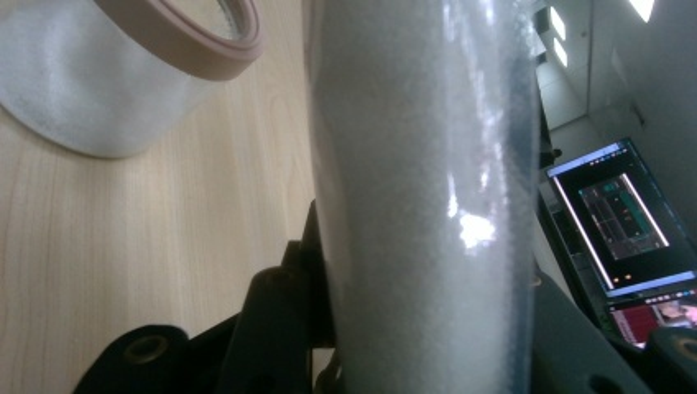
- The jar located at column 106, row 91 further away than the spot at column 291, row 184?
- No
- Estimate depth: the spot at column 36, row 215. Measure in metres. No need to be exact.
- 0.15 metres
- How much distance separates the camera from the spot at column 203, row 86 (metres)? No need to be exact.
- 0.15 metres
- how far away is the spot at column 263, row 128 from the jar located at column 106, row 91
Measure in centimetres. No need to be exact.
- 16 centimetres
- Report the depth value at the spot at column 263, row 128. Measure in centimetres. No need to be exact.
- 30 centimetres
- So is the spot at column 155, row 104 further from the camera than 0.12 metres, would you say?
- Yes
